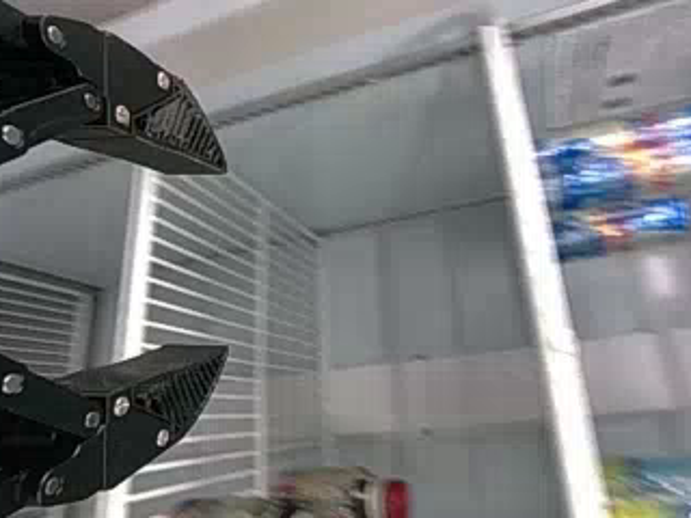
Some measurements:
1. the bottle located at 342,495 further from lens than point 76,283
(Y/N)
N.
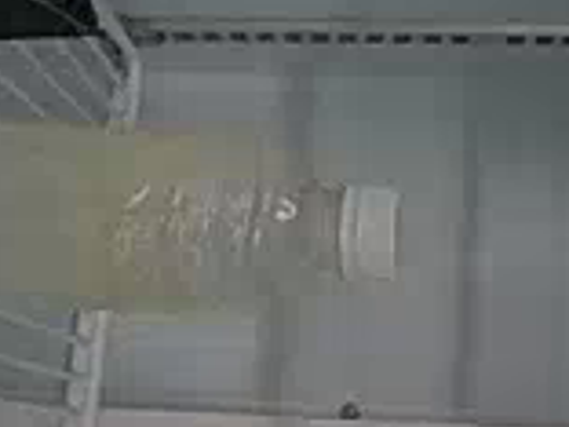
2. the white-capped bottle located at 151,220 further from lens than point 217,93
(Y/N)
N.
